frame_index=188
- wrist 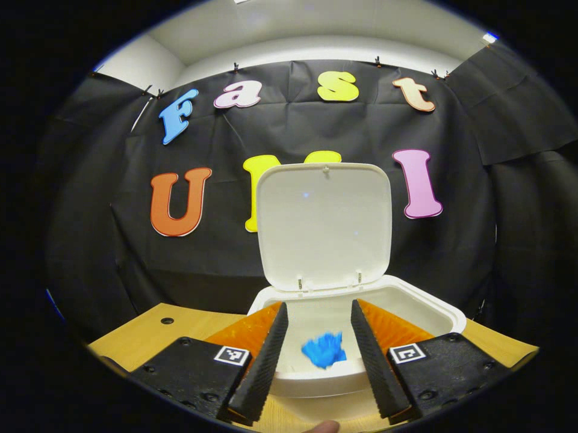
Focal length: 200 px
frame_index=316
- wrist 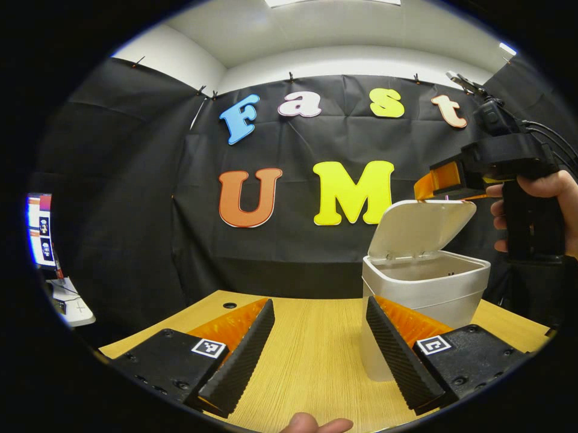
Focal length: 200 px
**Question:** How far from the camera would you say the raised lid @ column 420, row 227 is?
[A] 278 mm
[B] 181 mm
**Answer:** A

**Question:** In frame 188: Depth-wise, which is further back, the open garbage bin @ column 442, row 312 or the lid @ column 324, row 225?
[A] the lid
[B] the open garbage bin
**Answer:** A

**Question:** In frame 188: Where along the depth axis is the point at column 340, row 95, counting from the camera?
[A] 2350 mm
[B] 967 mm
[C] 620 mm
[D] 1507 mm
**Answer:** C

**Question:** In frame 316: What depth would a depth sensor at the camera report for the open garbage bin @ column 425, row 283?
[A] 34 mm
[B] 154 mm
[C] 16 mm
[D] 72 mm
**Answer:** B

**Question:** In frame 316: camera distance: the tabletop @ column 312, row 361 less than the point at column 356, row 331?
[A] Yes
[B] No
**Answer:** A

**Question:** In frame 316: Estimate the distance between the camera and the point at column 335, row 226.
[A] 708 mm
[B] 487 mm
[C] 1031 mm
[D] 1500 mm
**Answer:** A

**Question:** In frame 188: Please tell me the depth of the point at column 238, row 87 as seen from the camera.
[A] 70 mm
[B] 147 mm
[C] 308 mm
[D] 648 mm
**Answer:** D

